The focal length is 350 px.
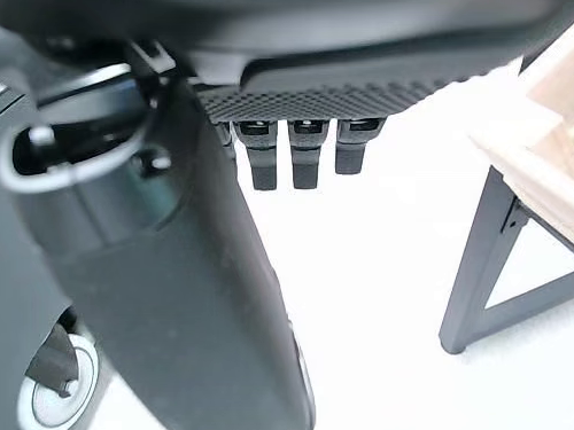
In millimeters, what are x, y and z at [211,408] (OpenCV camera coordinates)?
(-16, 41, 72)

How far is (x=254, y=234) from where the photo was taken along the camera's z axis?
0.072 m

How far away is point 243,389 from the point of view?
7.3cm

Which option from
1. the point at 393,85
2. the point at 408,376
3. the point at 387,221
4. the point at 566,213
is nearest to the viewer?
the point at 393,85

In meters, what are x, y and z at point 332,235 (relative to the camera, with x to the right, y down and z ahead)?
(0.087, 0.040, 0.681)

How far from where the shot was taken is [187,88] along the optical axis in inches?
2.32

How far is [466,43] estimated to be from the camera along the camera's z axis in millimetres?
51

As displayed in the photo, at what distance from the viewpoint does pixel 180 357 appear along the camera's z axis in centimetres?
6.5

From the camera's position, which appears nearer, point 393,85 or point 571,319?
point 393,85

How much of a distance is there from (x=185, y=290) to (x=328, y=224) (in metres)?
0.650

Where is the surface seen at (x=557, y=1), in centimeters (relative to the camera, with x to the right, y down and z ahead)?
(3.5, -2.8, 4.7)

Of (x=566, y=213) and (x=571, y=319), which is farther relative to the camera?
(x=571, y=319)

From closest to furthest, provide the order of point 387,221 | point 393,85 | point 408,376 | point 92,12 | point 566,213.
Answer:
point 92,12
point 393,85
point 566,213
point 408,376
point 387,221

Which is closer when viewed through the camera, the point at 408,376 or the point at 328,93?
the point at 328,93

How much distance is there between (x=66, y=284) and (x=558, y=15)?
84 millimetres

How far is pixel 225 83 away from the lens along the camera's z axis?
6.4cm

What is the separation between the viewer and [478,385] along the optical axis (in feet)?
1.497

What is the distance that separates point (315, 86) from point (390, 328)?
52.7 cm

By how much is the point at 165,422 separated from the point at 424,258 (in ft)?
1.946

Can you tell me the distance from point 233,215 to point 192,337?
24 mm

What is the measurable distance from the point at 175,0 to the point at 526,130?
0.201 m

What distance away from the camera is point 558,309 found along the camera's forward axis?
504 mm

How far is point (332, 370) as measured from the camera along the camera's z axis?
50.2cm
